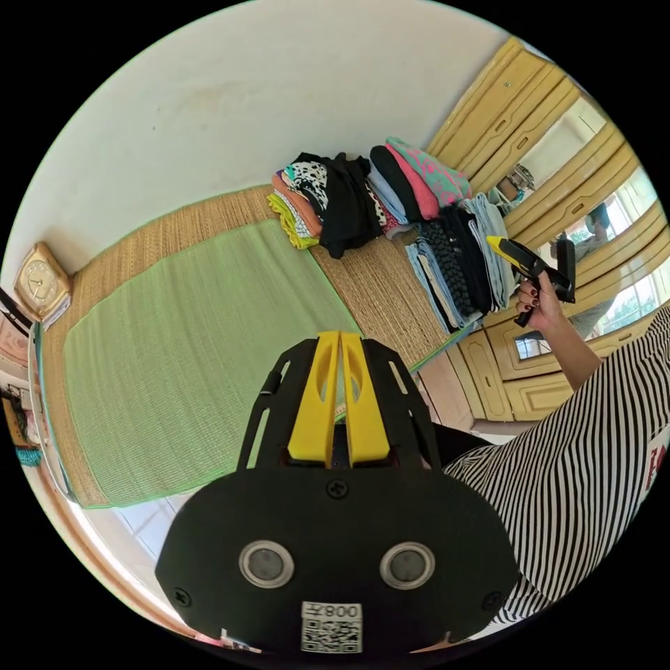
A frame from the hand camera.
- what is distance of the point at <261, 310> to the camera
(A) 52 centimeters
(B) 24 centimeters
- A
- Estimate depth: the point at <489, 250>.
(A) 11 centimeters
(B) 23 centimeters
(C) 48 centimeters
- C
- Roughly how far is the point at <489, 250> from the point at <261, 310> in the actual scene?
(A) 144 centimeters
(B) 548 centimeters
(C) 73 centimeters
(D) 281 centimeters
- C
